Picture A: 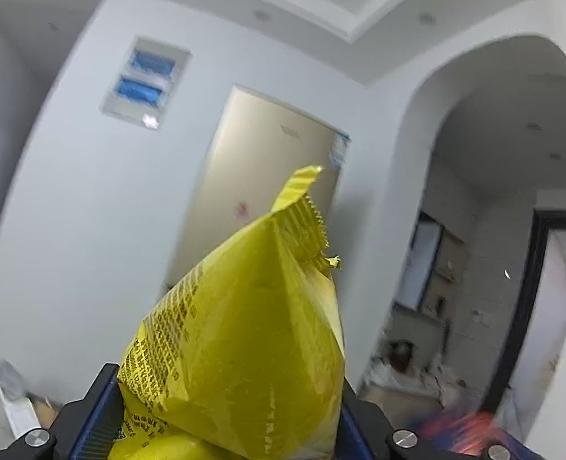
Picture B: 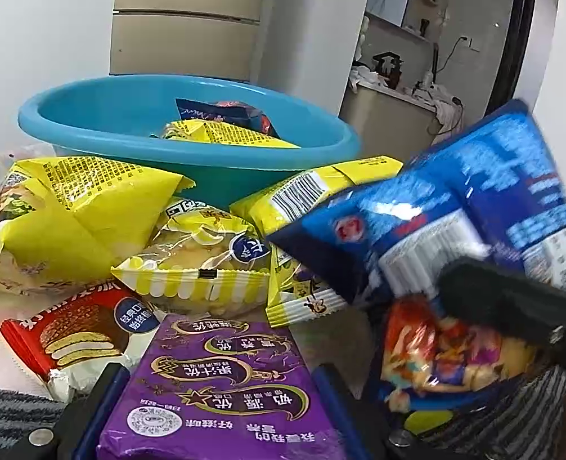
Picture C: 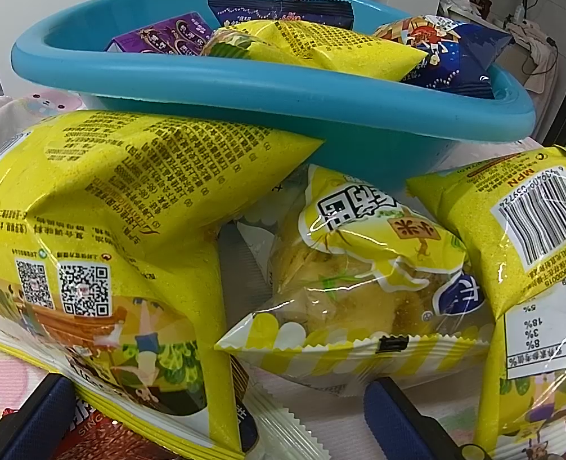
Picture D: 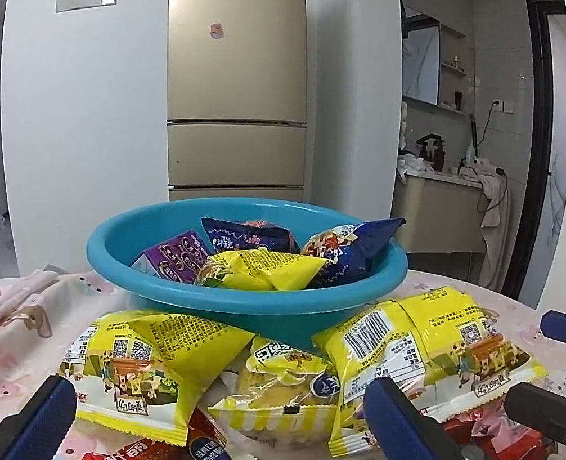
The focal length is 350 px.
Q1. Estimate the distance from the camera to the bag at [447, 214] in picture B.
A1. approx. 0.10 m

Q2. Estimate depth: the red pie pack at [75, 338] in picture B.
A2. approx. 0.14 m

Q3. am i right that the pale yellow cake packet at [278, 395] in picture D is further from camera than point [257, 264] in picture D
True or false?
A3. false

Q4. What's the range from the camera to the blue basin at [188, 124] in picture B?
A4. approx. 0.26 m

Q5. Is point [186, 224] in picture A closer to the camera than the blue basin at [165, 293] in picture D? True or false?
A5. false

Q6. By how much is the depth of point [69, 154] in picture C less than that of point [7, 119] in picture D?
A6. 1.27 m

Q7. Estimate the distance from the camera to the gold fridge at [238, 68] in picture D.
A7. approx. 1.18 m

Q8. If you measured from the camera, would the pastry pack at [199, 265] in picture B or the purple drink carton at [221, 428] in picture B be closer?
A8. the purple drink carton

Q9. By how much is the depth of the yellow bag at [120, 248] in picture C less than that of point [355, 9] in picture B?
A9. 1.22 m

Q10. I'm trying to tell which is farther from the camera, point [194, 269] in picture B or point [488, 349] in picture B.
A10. point [194, 269] in picture B

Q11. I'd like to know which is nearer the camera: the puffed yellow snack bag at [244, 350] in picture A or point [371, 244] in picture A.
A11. the puffed yellow snack bag at [244, 350] in picture A

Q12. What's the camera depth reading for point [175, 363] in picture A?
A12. approx. 0.07 m

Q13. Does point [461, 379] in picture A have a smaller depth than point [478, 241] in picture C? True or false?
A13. false

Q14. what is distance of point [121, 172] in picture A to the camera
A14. approx. 1.61 m

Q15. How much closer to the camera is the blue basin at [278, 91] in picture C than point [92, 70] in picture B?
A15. 1.26 m

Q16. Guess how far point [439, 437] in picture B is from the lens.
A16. approx. 0.15 m

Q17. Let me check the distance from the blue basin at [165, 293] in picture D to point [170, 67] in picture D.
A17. approx. 1.14 m

